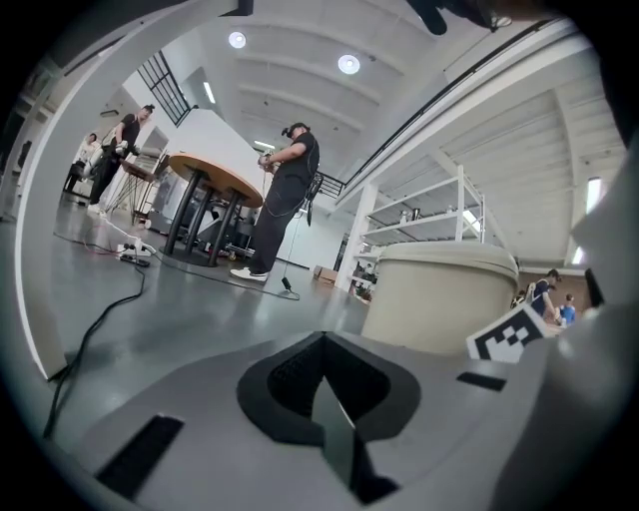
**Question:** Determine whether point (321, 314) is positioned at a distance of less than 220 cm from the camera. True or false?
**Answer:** True

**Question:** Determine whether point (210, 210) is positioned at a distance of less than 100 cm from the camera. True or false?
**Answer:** False

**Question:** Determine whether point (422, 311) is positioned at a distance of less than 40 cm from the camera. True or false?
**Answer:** True

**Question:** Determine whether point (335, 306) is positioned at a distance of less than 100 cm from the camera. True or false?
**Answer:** False

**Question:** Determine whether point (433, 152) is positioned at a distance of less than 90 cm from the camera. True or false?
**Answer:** False

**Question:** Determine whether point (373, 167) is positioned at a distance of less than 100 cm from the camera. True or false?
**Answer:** False

